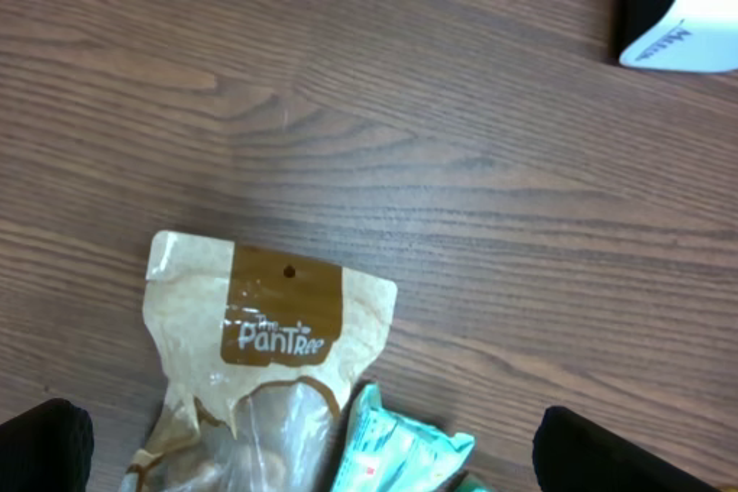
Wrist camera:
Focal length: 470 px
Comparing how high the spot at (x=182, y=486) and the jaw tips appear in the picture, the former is lower.
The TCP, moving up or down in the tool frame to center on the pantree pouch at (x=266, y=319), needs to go 6.7 cm down.
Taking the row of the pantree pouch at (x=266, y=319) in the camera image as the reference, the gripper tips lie below it.
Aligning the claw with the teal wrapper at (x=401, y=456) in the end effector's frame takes 5.6 cm to the right and 15.3 cm down.
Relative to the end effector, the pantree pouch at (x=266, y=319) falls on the left.
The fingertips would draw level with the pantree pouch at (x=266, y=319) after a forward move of 14.4 cm.
